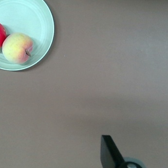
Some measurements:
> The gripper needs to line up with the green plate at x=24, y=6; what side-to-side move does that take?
Estimate: 8.3 centimetres to the left.
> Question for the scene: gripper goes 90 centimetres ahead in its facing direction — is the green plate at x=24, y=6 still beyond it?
no
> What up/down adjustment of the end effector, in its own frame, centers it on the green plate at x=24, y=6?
A correction of 19.4 centimetres up.
